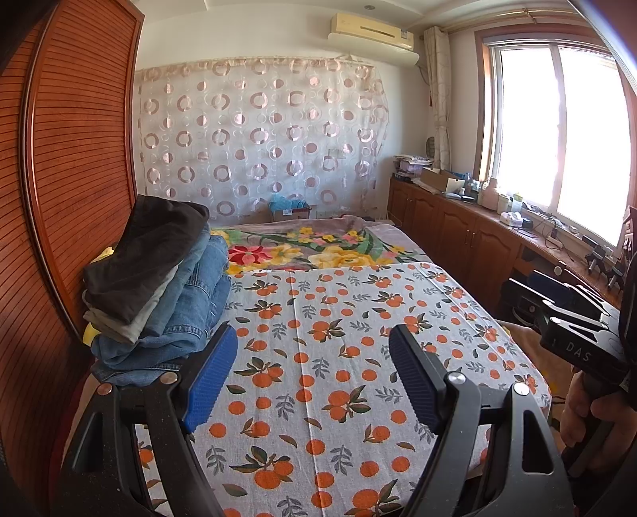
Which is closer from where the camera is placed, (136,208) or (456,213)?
(136,208)

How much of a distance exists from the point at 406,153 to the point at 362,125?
1.889 ft

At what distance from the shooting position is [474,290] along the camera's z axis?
141.8 centimetres

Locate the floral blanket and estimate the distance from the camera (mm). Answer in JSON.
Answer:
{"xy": [319, 247], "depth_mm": 1281}

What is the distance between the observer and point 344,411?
0.268 metres

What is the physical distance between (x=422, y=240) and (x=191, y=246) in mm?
1975

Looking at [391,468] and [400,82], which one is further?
[400,82]

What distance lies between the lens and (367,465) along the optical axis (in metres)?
0.201

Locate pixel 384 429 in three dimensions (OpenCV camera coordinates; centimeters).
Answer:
(8.7, 19.6, 24.1)

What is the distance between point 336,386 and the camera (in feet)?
0.986

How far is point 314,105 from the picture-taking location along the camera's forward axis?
181.1 centimetres

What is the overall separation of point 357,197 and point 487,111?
5.054 feet

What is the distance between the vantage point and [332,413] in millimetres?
266

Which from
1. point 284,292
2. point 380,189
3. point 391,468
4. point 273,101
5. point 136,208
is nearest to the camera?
point 391,468

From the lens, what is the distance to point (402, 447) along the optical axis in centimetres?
21.7

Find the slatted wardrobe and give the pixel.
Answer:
[72,159]

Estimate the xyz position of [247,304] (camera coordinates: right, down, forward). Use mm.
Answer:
(-122, 68, 444)

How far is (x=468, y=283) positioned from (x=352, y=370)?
1539 mm

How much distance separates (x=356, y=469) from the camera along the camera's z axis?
0.649 ft

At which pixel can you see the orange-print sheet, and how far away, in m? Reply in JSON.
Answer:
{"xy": [339, 330], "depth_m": 0.397}
